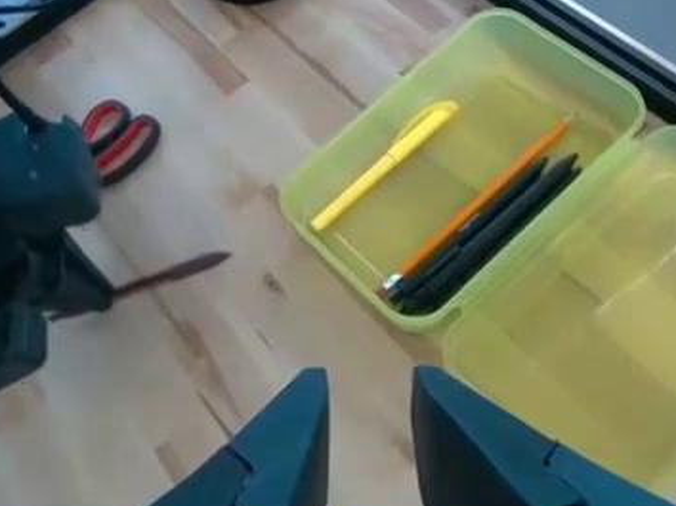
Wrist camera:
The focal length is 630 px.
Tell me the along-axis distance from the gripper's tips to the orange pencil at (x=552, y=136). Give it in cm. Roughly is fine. 34 cm.
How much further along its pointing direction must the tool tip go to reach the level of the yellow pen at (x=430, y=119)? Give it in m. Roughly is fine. 0.36 m.
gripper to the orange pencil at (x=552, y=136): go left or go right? Right.
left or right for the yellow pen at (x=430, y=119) Right.
